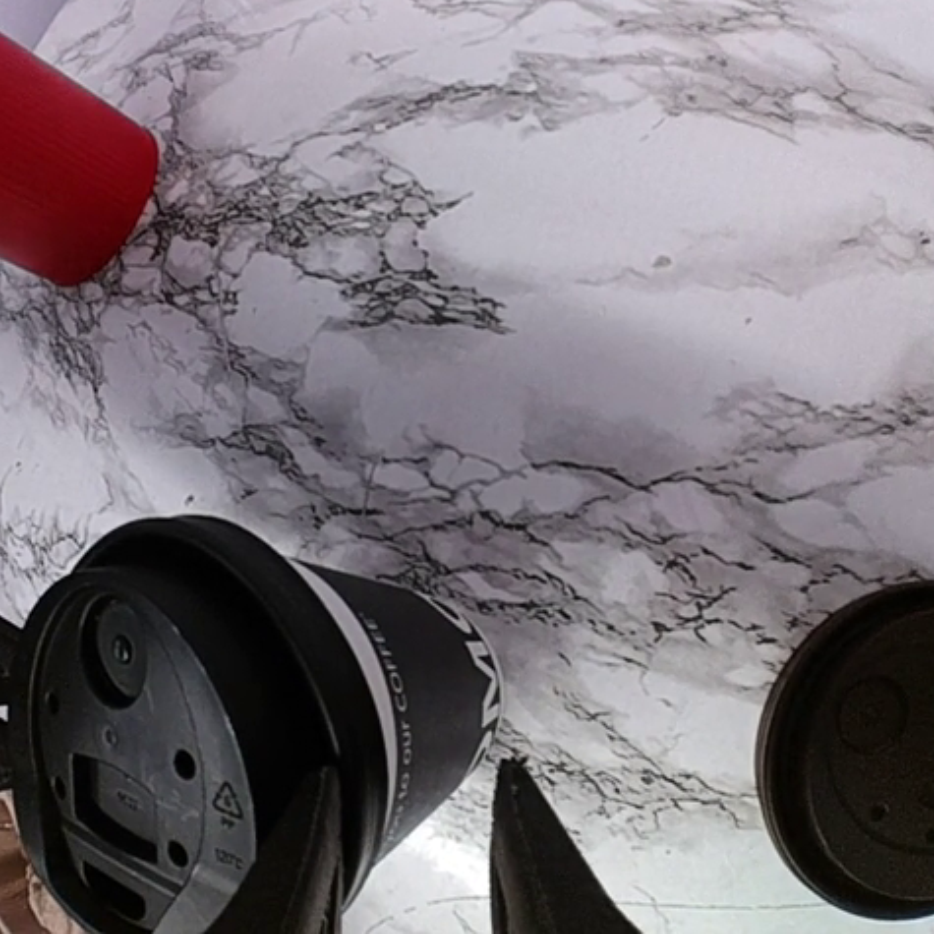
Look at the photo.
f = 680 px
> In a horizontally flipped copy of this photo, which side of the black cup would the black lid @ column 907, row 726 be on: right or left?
Left.
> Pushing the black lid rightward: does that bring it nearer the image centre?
No.
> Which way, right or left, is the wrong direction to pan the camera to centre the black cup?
Right.
